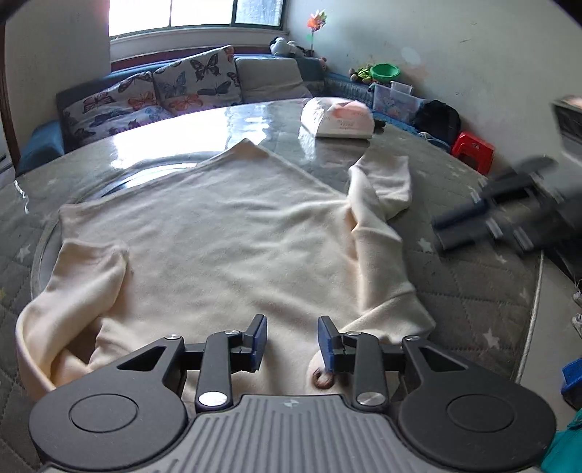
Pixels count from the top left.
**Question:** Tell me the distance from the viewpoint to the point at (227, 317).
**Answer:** 183 mm.

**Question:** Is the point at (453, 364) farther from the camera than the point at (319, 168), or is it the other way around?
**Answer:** The point at (319, 168).

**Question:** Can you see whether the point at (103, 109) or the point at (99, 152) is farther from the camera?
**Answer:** The point at (103, 109).

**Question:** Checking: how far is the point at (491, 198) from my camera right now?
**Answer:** 192 mm.

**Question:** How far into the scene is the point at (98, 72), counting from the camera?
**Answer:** 1100 mm.

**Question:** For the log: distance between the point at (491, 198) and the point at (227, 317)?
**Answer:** 244 mm.

